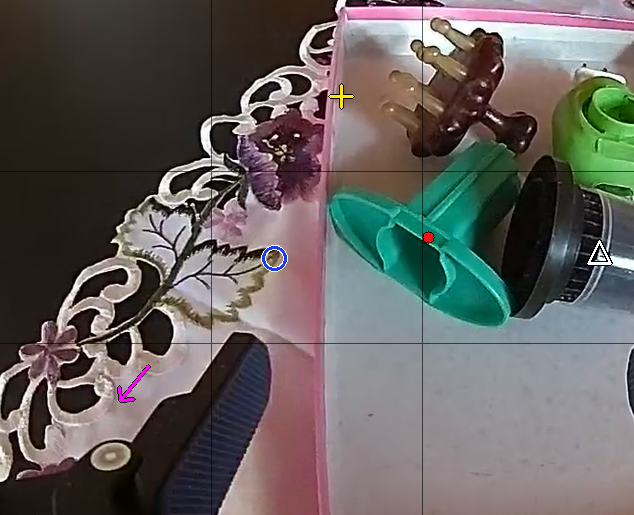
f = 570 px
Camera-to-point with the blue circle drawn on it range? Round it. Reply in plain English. Roughly 23 cm.
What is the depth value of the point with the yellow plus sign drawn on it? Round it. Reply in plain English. It's 28 cm away.
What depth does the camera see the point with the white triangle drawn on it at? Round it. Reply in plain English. About 17 cm.
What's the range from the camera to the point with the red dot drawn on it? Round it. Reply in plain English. Maybe 19 cm.
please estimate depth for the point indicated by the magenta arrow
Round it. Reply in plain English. I'd say 20 cm.
